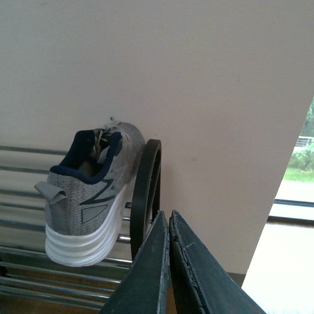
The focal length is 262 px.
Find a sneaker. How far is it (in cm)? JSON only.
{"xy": [91, 192], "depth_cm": 26.3}
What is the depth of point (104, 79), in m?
0.427
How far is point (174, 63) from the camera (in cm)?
39.9
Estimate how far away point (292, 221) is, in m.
1.048
